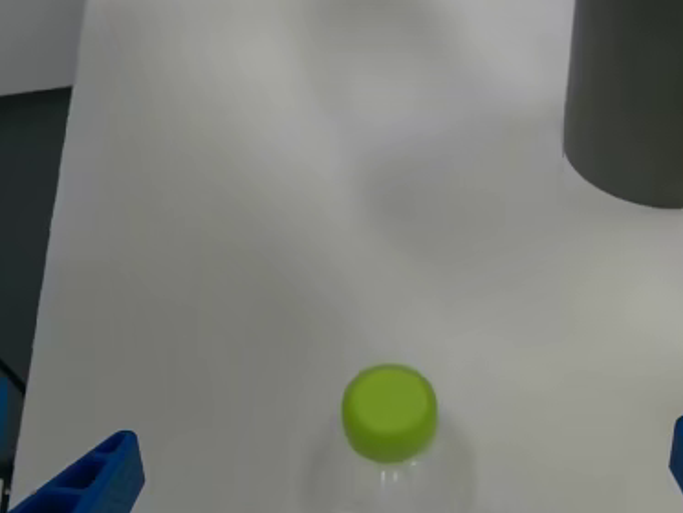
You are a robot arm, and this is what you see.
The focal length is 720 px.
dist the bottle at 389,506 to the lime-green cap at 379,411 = 3.7 centimeters
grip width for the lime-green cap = 3.1 centimeters
